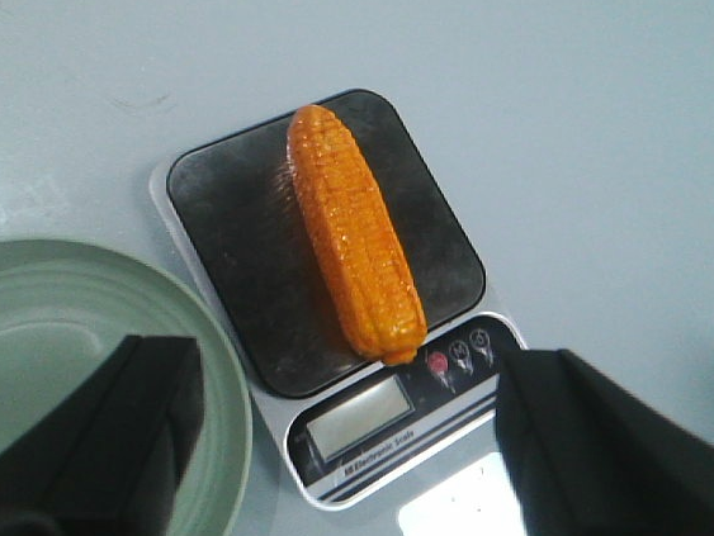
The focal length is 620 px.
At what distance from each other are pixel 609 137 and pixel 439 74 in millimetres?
131

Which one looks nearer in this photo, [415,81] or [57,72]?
[57,72]

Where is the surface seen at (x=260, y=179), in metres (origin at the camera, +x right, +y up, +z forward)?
(-0.051, 0.047, 0.330)

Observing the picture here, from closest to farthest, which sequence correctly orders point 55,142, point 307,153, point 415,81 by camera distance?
point 307,153 < point 55,142 < point 415,81

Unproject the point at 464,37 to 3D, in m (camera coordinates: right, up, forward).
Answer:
(0.076, 0.163, 0.434)

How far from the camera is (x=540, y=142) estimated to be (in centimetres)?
42.6

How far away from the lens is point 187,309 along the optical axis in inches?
12.57

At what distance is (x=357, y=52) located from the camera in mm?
411

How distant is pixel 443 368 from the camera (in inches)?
13.47

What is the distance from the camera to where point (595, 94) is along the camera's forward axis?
44.7cm

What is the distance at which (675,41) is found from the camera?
0.479m

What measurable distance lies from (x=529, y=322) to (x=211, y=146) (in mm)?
218

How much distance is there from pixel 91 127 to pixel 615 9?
1.274 feet

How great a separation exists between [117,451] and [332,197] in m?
0.224

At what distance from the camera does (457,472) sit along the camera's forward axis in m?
0.354

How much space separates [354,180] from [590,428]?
0.223 m

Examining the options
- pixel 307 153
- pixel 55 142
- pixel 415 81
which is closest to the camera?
pixel 307 153

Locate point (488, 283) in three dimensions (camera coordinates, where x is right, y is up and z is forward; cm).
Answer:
(7.7, -0.9, 36.4)

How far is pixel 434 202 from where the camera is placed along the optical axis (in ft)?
1.154

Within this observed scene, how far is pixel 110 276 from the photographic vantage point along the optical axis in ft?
1.063

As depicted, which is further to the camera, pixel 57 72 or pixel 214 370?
pixel 57 72

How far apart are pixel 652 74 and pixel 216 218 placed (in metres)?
0.350

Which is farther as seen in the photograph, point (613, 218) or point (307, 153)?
point (613, 218)
